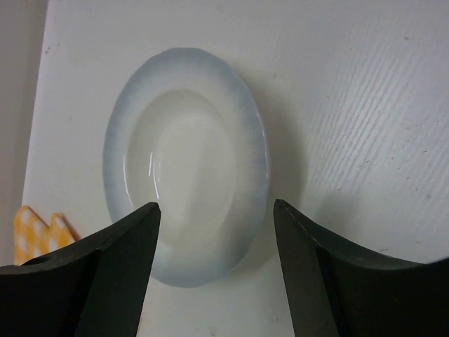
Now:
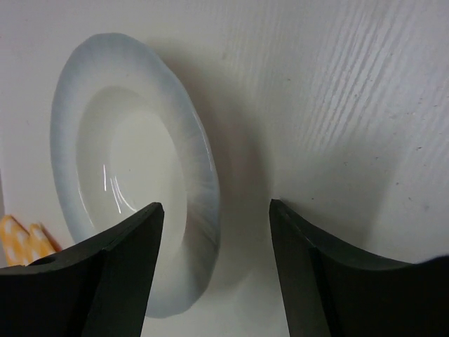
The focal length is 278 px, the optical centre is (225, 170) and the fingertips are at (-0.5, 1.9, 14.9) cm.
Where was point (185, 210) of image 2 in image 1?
[232, 192]
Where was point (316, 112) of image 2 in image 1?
[347, 122]
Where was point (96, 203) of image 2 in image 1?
[137, 186]
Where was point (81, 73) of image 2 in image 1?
[153, 76]
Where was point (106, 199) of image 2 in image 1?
[147, 183]
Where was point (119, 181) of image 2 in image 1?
[161, 168]
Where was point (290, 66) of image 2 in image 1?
[329, 86]
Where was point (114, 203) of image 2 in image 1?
[153, 187]
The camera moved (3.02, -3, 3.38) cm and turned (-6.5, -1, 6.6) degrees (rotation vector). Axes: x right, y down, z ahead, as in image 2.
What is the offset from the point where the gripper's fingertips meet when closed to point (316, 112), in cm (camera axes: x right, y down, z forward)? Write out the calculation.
In image 1: (347, 122)
Lens distortion: small
Without the rotation = (347, 122) rotated by (6.5, 1, -6.6) degrees = (348, 74)
Parallax in y = 74 - 112 = -38 px
Pixels from centre = 74 - 170 = -96 px
Depth = (focal length × move down - pixels from centre × move ahead) / parallax = (278 × (-3) - (-96) × 3.38) / (-38) = (-834 - (-324.48)) / (-38) = -509.52 / (-38) = 13.4 cm
Right of the camera = (x - centre x) × depth / focal length = (316 - 225) × 13.4 / 278 = 4.4 cm
Down from the camera = (y - centre y) × depth / focal length = (112 - 170) × 13.4 / 278 = -2.8 cm
From the fingertips = (right, down, depth) - fingertips = (4.4, -2.8, 13.4) - (-0.5, 1.9, 14.9) = (4.9, -4.7, -1.5) cm
Would the fingertips close on that exact spot? no
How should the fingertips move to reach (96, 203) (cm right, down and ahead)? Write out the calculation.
In image 1: (137, 186)
Lens distortion: small
Without the rotation = (137, 186) rotated by (6.5, 1, -6.6) degrees = (143, 164)
Parallax in x = 143 - 96 = 47 px
Pixels from centre = 143 - 225 = -82 px
Depth = (focal length × move right - pixels from centre × move ahead) / parallax = (278 × 3.02 - (-82) × 3.38) / 47 = (839.56 - (-277.16)) / 47 = 1116.72 / 47 = 23.8 cm
Right of the camera ≈ -11.2 cm
Down from the camera ≈ 2.8 cm
From the fingertips = (right, down, depth) - fingertips = (-11.2, 2.8, 23.8) - (-0.5, 1.9, 14.9) = (-10.7, 0.9, 8.9) cm
Would the fingertips close on that exact spot? no
